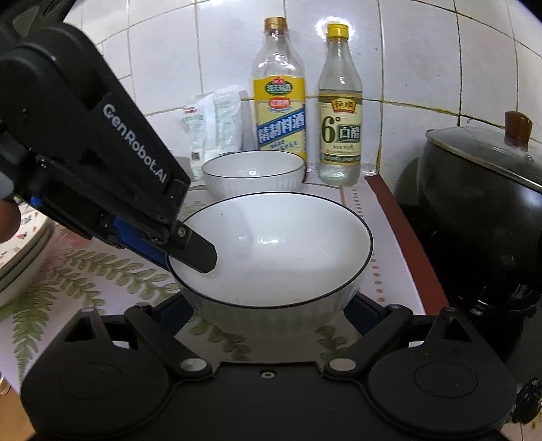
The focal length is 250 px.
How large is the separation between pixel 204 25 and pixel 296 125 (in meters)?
0.251

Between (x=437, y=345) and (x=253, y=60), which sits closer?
(x=437, y=345)

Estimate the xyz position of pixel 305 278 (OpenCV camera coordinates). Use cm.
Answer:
(2.4, 2.7, 15.7)

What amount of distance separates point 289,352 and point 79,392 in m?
0.125

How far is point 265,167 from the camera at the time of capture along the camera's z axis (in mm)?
325

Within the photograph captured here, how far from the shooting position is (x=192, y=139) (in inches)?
14.95

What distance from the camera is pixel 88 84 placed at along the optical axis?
4.4 cm

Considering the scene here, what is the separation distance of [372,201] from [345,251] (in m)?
0.201

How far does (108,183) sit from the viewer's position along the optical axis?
62mm

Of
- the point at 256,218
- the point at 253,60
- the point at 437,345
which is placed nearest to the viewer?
the point at 437,345

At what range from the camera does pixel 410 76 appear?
30.0 centimetres

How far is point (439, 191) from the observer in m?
0.214

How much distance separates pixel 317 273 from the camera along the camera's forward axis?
15.5 cm

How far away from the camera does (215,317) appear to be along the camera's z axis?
98mm

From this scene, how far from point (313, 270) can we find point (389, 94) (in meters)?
0.346

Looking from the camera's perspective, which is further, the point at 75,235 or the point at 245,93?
the point at 245,93

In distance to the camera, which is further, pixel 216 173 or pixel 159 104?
pixel 159 104

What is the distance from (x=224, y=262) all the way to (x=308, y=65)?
34.3cm

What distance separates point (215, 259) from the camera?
142mm

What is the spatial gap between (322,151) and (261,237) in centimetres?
23.4

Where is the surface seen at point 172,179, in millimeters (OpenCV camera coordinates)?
(-32, -19, 80)

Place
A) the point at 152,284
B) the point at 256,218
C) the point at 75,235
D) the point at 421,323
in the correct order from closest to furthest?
the point at 421,323
the point at 256,218
the point at 152,284
the point at 75,235

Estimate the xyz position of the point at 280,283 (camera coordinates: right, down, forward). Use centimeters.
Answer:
(0.9, 3.0, 15.8)
